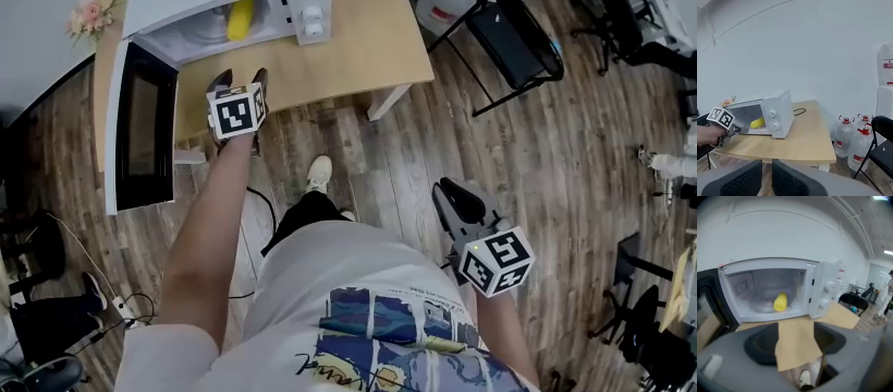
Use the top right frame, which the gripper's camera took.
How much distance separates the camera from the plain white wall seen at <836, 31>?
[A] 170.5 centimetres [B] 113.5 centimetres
B
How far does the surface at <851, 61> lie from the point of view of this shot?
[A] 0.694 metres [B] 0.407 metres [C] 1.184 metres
C
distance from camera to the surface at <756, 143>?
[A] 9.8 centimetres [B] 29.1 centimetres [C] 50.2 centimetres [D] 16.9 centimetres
C
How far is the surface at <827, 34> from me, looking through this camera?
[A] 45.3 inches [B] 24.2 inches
A
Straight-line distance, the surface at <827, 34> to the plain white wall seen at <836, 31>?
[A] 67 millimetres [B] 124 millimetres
B
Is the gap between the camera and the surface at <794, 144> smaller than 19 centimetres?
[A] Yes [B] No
B
